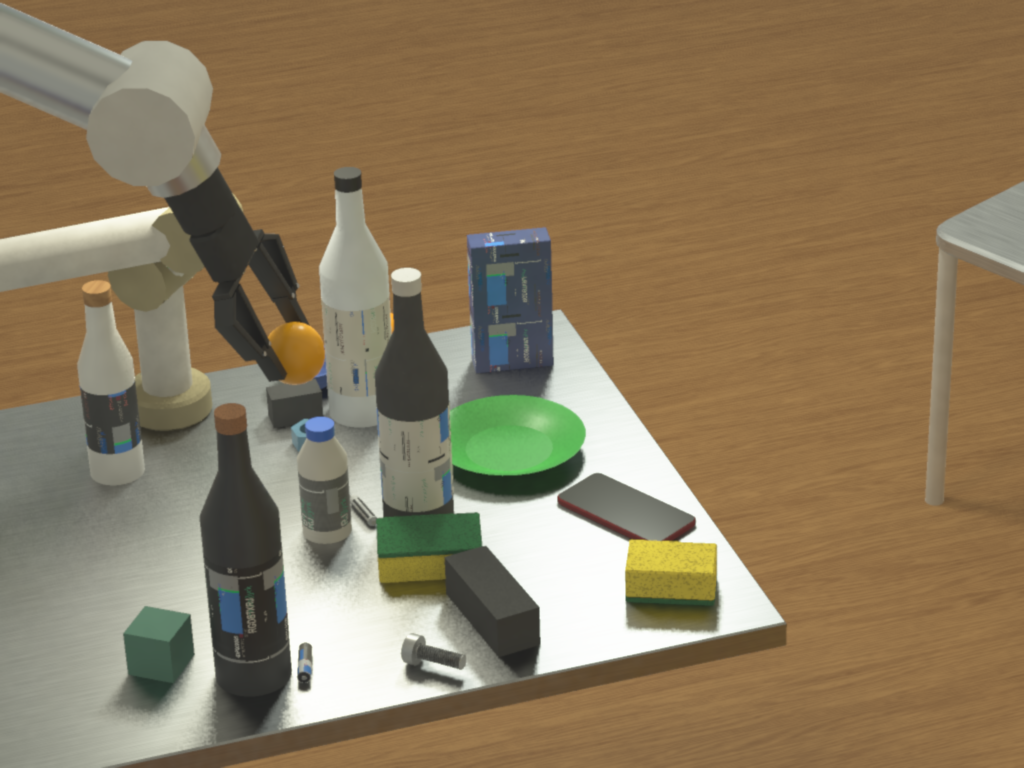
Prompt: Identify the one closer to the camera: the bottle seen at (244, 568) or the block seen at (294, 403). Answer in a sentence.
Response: Between the bottle seen at (244, 568) and the block seen at (294, 403), the one that comes first in depth is the bottle.

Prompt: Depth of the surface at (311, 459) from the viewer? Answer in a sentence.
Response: The depth at the surface at (311, 459) is 2.90 meters.

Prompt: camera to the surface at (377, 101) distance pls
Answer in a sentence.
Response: The distance between the lens and the surface at (377, 101) is 5.55 meters.

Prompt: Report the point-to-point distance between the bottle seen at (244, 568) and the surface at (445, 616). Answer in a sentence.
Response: The segment joining the bottle seen at (244, 568) and the surface at (445, 616) has a length of 0.27 meters.

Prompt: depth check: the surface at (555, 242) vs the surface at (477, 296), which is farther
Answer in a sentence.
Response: Of the surface at (555, 242) and the surface at (477, 296), the camera is farther from the surface at (555, 242).

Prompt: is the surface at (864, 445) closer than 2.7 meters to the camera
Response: no

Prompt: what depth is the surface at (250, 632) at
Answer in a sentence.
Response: The depth of the surface at (250, 632) is 2.67 meters.

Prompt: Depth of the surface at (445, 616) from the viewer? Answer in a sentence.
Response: The camera sees the surface at (445, 616) at a depth of 2.82 meters.

